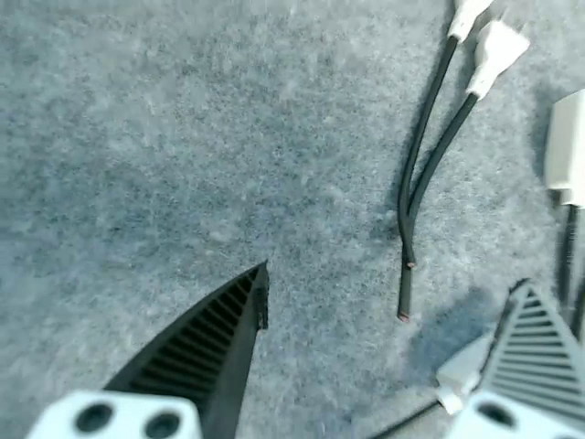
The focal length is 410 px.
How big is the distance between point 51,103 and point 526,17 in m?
0.315

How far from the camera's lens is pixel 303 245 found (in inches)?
9.77

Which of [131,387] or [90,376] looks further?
[90,376]

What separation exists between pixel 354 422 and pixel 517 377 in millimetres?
161

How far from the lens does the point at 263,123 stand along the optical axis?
0.835 feet

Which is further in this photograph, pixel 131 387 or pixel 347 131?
pixel 347 131

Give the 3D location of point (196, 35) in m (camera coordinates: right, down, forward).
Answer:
(-0.065, -0.126, 0.280)

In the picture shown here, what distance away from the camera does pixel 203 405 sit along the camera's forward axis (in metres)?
0.085

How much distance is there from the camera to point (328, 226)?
0.251 m

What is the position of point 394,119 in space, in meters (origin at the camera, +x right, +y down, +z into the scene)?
(0.064, -0.065, 0.262)

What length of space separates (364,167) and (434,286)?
0.274 feet

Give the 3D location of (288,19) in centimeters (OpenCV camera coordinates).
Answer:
(-0.3, -13.6, 27.8)

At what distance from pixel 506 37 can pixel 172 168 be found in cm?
22.3

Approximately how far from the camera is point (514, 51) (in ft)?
0.841

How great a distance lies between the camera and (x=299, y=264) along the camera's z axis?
9.67 inches

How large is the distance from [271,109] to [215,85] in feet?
0.152

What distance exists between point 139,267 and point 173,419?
187 mm

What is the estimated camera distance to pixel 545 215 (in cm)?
25.8

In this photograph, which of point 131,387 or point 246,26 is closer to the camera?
point 131,387

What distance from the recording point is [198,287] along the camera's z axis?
0.241 m

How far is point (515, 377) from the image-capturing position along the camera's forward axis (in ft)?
0.299
